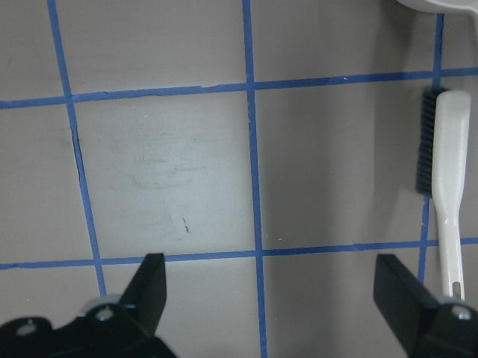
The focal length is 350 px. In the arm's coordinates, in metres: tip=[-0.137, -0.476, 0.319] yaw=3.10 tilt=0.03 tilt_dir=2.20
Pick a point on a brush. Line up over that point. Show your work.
Brush: at (449, 194)
Going straight down, the gripper lands at: (254, 152)
Error right in the picture ≈ 0.237 m
Error up in the picture ≈ -0.048 m
Picture right, in the arm's axes = (cos(yaw), sin(yaw)) = (cos(3.10), sin(3.10)) = (-0.999, 0.042)
Picture up, in the arm's axes = (-sin(yaw), cos(yaw)) = (-0.042, -0.999)
Move = error right × picture right + error up × picture up = 0.237 × (-0.999, 0.042) + (-0.048) × (-0.042, -0.999) = (-0.235, 0.058) m
New position = tip + move = (-0.137, -0.476) + (-0.235, 0.058) = (-0.372, -0.418) m
Length of the move = √((-0.235)² + 0.058²) = 0.242 m
Already lined up (within 0.02 m)? 0.242 ≥ 0.02, so no
